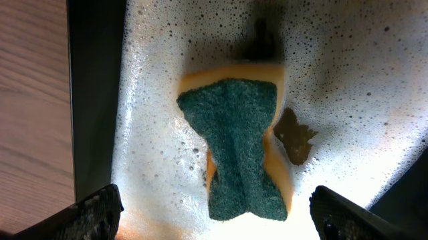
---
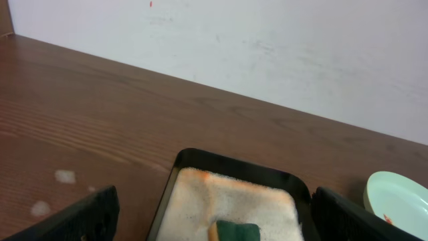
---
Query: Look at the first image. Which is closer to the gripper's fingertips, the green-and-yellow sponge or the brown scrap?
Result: The green-and-yellow sponge
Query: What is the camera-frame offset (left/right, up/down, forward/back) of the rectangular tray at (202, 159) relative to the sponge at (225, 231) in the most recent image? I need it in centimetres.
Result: 2.8 cm to the left, 6.2 cm up, 8.2 cm forward
